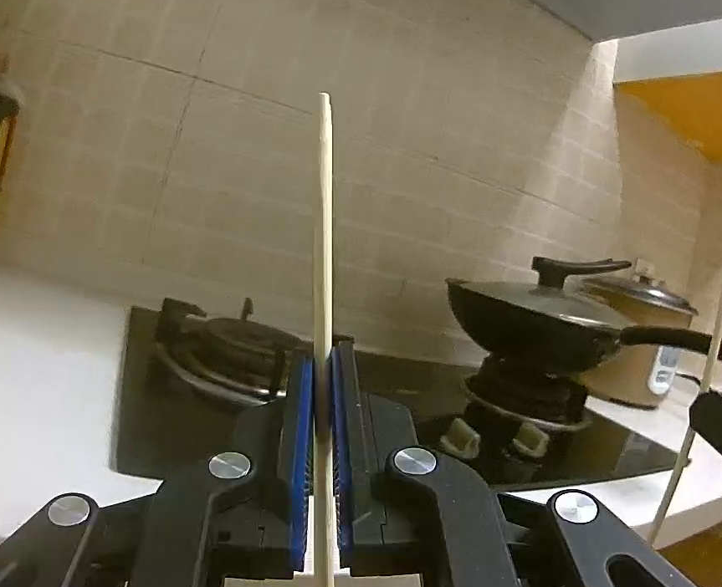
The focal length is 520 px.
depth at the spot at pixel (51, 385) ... 0.369 m
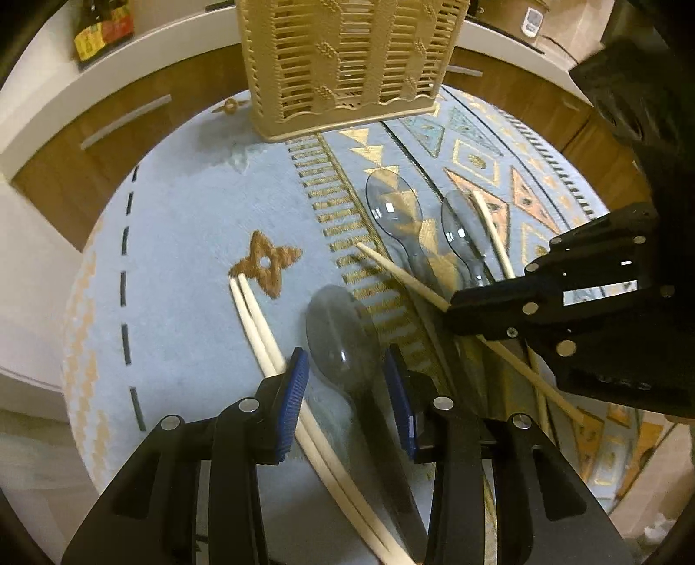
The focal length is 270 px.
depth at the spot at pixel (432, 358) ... 0.132 m
